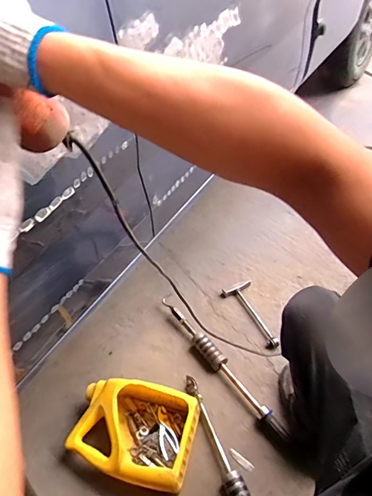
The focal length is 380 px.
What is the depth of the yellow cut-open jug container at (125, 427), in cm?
92.3
